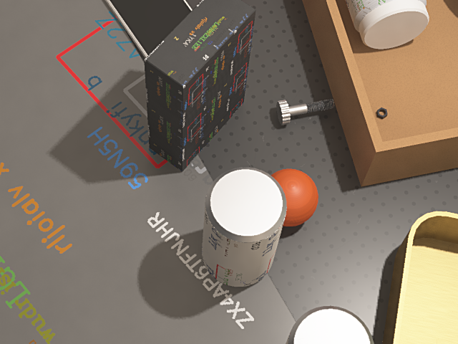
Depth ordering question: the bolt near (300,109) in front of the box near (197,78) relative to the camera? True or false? false
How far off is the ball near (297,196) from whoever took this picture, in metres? 0.842 meters
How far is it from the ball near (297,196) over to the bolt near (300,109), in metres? 0.113 meters
